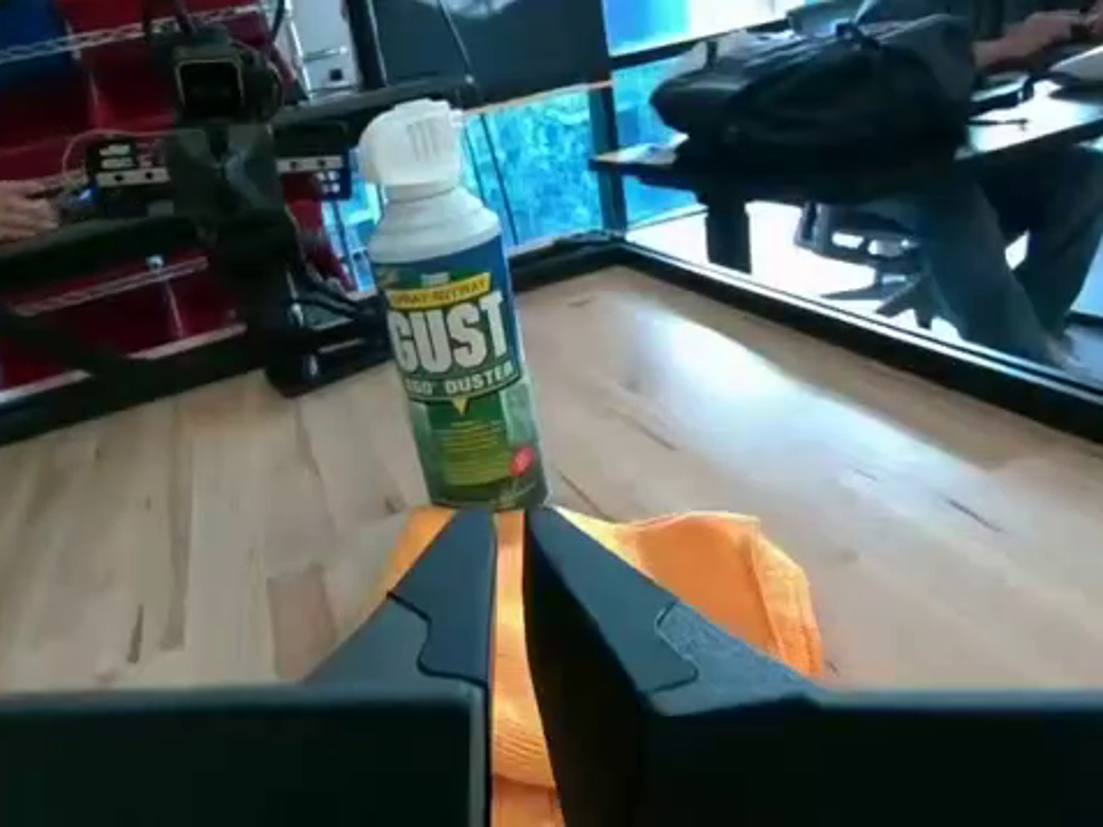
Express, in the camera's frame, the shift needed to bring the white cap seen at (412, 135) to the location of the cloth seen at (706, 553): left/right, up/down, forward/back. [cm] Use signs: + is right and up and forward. 12.4, -18.5, -2.8
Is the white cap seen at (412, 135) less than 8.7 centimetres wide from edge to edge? Yes.
